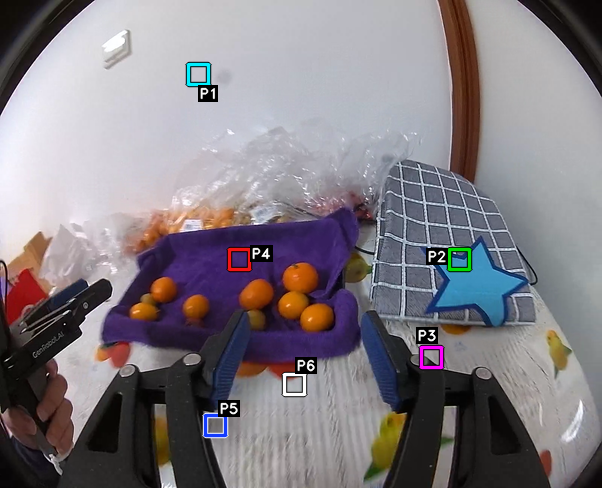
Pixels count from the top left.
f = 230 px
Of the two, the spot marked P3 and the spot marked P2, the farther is the spot marked P2.
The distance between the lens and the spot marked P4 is 36.3 centimeters.
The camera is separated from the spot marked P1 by 34.0 centimeters.
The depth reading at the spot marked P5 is 17.0 centimeters.
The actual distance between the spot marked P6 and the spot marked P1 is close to 57.3 centimeters.
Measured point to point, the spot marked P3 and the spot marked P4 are 30.4 centimeters apart.
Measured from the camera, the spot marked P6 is 20.4 centimeters away.
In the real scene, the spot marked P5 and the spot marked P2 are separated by 35.7 centimeters, point to point.
